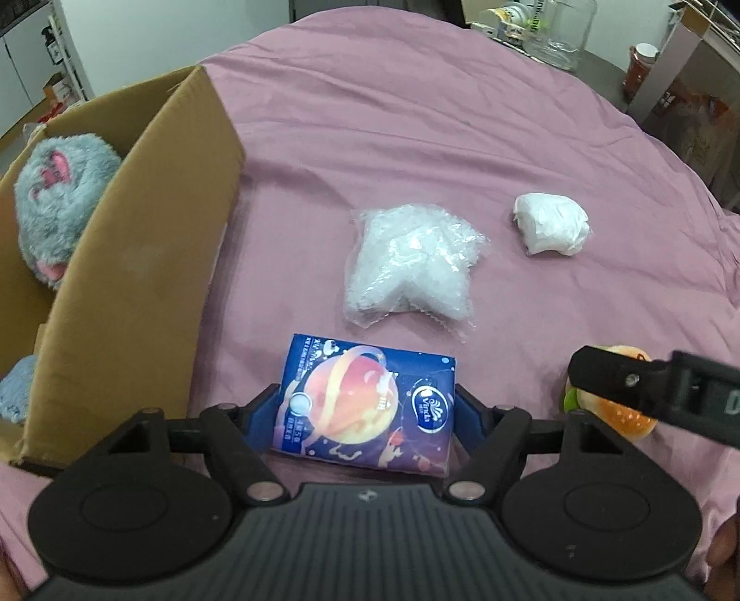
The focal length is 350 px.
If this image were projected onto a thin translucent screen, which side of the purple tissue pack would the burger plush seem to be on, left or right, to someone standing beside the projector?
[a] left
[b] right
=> b
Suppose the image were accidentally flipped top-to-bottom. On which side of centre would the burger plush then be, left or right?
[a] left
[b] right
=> b
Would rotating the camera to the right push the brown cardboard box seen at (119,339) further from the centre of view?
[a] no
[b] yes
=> b
